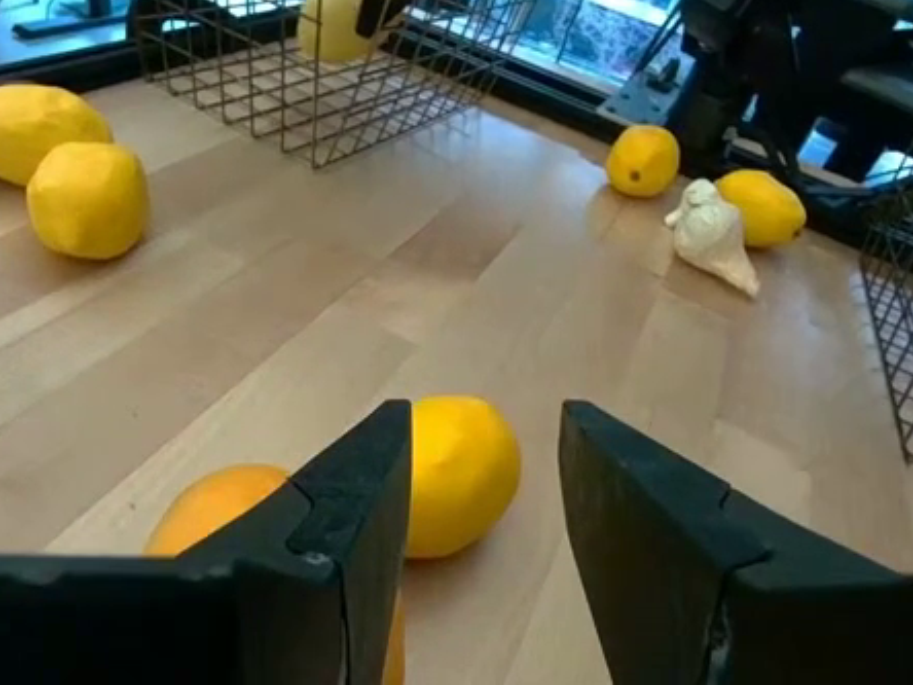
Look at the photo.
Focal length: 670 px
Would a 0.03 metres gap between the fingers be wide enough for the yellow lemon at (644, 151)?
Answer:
No
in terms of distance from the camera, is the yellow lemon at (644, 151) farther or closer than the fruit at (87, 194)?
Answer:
Farther
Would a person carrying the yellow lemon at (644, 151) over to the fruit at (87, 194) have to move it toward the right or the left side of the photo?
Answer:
Left
